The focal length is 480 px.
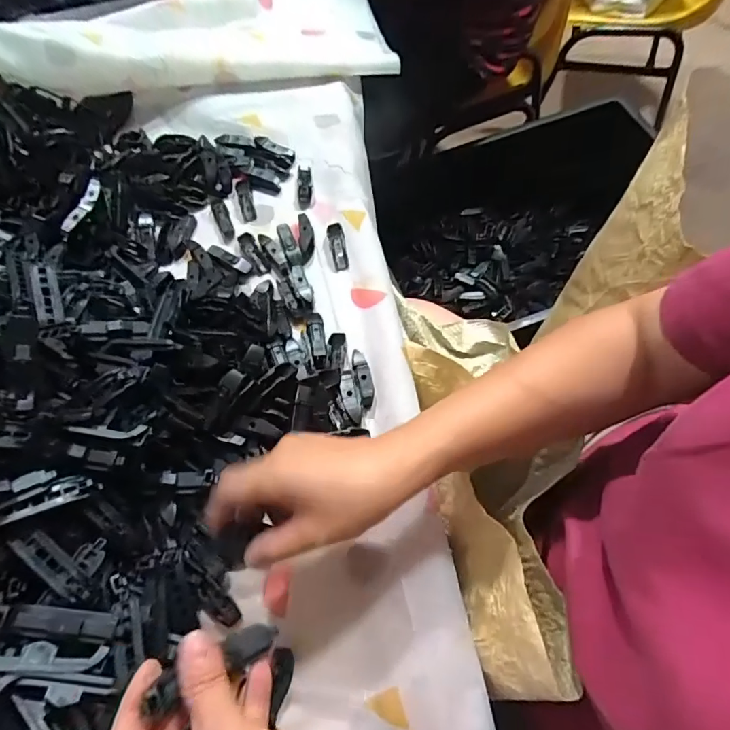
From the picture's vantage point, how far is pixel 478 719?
312 millimetres

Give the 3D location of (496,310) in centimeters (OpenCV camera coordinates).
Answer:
(24.3, -10.0, 89.1)

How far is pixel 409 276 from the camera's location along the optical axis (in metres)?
0.939

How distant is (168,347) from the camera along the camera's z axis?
0.385 meters

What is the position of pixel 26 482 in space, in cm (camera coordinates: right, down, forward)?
(-22.8, 7.9, 31.3)

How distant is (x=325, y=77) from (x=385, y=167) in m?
0.330

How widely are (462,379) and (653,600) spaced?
24.7cm

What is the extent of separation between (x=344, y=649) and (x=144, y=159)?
21.44 inches

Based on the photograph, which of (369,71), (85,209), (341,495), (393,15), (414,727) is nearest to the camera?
(341,495)

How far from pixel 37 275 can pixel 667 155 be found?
56.4cm

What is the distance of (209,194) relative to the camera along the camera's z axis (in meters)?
0.541

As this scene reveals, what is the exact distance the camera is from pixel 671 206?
1.348 ft

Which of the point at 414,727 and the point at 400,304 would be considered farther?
the point at 400,304

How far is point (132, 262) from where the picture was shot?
0.493 meters

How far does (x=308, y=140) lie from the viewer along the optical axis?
56.0 cm

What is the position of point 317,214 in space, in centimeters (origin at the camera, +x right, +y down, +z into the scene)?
(-5.2, -16.2, 51.6)

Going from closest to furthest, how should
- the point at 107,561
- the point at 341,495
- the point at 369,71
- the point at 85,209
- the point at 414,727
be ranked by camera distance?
the point at 341,495 → the point at 414,727 → the point at 107,561 → the point at 85,209 → the point at 369,71

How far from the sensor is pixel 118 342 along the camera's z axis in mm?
394

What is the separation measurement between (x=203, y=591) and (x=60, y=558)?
10.1 centimetres

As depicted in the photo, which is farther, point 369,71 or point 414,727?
point 369,71

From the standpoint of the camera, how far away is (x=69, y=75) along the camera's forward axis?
21.49 inches

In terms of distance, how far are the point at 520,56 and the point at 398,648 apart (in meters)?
0.963

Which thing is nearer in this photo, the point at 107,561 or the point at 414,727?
the point at 414,727
